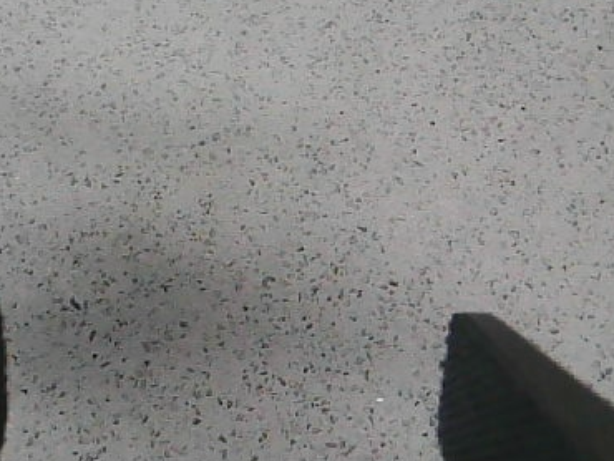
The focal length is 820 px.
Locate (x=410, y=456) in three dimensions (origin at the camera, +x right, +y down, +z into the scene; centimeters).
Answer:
(3.5, 7.6, 29.0)

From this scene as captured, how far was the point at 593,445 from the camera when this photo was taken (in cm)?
8.5

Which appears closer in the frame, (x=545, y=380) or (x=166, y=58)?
(x=545, y=380)

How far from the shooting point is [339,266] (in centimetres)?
31.5

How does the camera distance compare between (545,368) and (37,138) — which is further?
(37,138)

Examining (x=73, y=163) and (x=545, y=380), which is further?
(x=73, y=163)

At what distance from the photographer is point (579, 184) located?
346 mm

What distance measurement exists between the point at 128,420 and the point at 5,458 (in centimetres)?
4.1

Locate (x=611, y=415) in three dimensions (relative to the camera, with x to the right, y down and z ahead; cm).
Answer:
(3.2, 1.9, 9.2)

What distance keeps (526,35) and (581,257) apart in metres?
0.11

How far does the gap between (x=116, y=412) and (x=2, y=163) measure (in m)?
0.11

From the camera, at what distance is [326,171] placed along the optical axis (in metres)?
0.33

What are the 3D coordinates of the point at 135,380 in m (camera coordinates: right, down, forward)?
(-0.060, 0.052, 0.285)

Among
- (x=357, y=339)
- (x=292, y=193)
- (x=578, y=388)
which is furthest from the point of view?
(x=292, y=193)

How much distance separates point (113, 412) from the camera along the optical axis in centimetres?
28.0

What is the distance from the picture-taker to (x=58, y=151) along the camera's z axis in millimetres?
317

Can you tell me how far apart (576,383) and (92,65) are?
0.28m

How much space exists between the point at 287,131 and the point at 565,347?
132 mm

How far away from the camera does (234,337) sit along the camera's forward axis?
297mm

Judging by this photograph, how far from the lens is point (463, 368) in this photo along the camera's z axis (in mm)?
114

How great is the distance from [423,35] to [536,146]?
0.226 feet

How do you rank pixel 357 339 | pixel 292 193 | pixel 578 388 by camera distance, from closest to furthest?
pixel 578 388 → pixel 357 339 → pixel 292 193

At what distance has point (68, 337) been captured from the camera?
0.945ft
